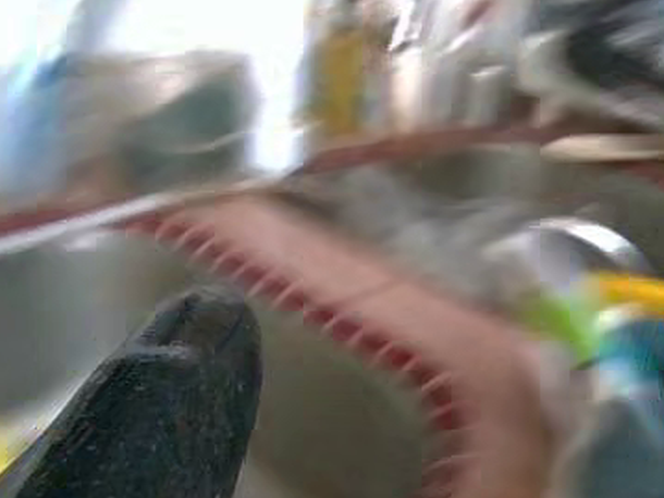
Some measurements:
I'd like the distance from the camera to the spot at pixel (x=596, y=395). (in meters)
0.206 meters
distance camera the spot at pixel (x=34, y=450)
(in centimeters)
6.7 centimeters
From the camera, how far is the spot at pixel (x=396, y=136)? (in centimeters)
74.8 centimeters
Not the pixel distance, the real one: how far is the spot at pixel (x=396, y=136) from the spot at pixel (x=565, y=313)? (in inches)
21.2 inches
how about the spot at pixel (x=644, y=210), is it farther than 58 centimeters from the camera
Yes
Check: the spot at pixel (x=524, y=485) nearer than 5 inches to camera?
No
